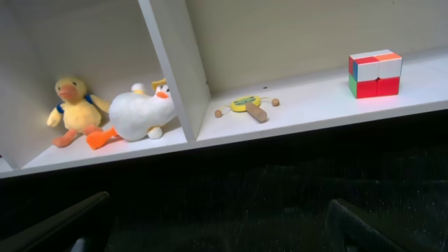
left or right from the gripper to the rattle near 249,106 ... right
the rattle near 249,106 axial distance ahead of gripper (m) ... 0.266
